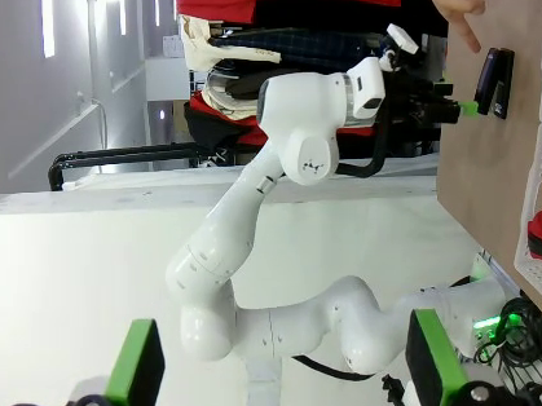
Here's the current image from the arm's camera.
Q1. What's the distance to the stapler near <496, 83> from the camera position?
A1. Maybe 0.69 m.

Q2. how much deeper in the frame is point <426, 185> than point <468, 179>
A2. Depth difference is 1.30 m.

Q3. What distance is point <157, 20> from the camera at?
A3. Roughly 5.38 m from the viewpoint.

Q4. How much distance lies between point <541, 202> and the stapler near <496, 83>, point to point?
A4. ~0.23 m

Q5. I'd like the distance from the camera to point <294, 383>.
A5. Around 2.38 m.

